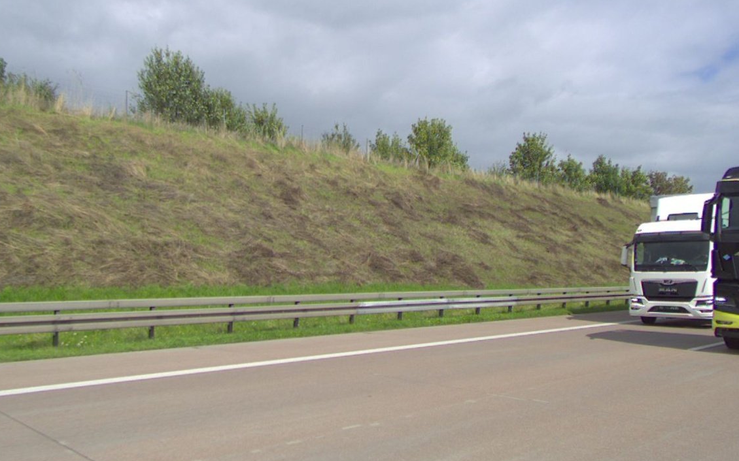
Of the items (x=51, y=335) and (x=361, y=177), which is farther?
(x=361, y=177)

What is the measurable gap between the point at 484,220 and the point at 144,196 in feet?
72.0

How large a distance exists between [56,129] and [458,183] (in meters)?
26.3

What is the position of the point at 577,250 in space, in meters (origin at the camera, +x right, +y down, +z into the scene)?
(12.55, 1.24, 41.39)

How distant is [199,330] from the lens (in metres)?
16.0

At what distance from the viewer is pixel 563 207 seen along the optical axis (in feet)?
166

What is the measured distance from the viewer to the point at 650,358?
38.4 ft

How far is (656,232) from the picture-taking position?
2006cm

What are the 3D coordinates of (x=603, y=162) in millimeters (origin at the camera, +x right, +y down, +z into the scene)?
(25289, -7105, 74943)

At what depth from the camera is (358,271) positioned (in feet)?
80.5

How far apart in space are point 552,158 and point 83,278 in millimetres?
52476

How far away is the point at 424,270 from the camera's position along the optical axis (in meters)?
27.6

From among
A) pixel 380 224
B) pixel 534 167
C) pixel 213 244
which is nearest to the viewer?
pixel 213 244

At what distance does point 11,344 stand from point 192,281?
7.26 meters

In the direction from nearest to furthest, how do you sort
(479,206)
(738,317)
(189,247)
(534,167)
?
(738,317)
(189,247)
(479,206)
(534,167)

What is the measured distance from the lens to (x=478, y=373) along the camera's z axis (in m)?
9.60

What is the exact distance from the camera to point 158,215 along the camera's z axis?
21172 mm

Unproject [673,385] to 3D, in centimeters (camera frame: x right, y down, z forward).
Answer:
(396, 198, 895)

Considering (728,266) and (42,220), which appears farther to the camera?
(42,220)

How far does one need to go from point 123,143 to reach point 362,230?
34.7 ft

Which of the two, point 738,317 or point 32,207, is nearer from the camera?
point 738,317

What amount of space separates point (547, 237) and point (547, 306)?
1732cm

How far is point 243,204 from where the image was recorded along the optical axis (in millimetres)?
25112
